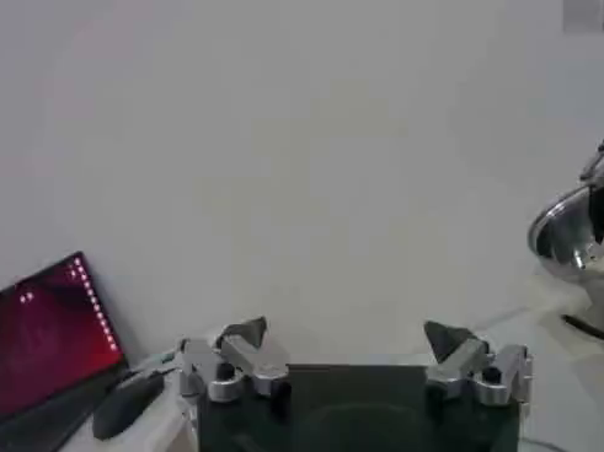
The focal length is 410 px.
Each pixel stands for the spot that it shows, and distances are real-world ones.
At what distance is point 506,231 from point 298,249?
0.359 meters

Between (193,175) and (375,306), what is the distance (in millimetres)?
406

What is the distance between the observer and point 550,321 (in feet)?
1.324

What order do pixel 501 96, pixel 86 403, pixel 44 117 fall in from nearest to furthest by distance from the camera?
1. pixel 501 96
2. pixel 86 403
3. pixel 44 117

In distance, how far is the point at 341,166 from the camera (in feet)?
2.263

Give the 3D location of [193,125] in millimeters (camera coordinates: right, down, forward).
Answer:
(-188, -176, 730)

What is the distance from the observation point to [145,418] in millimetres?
556

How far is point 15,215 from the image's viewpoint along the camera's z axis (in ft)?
2.757

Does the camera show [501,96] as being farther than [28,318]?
No

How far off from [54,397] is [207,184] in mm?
533

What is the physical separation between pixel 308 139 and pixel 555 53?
40.2cm

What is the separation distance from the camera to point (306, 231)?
0.725 m

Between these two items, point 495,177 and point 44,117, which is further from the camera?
point 44,117

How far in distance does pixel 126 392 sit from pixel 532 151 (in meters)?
0.720

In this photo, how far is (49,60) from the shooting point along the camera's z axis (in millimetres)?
766

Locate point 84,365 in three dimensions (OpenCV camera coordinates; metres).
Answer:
(-0.428, 0.276, 0.825)

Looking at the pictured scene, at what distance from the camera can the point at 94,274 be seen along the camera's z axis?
831mm

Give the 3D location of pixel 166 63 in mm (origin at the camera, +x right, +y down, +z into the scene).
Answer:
(-232, -281, 720)

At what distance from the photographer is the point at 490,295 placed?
0.686 m

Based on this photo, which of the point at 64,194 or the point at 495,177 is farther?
the point at 64,194

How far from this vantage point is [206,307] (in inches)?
31.33

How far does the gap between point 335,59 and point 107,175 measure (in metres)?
0.468

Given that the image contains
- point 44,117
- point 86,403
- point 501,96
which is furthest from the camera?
point 44,117
